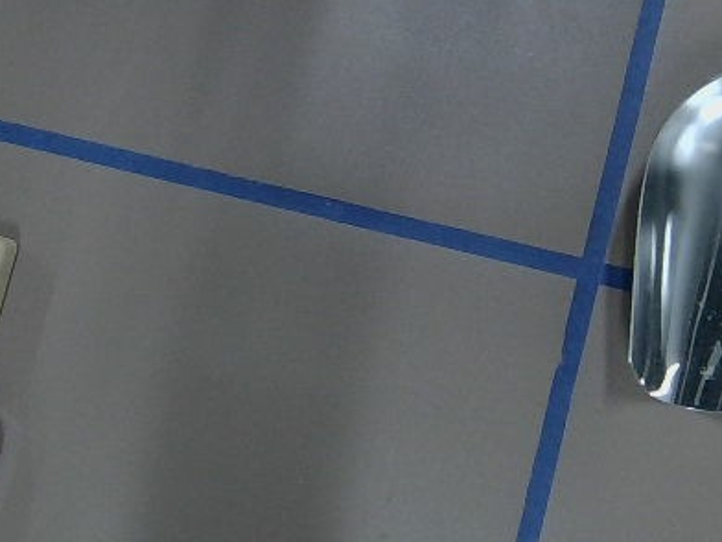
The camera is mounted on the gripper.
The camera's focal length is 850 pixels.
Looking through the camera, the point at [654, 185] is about 0.360 meters away.
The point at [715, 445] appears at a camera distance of 0.378 meters.
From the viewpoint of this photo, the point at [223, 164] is 0.396 meters away.
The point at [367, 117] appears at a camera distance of 0.395 meters.
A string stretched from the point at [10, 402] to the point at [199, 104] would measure 0.164 meters.
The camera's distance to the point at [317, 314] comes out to 0.388 meters.
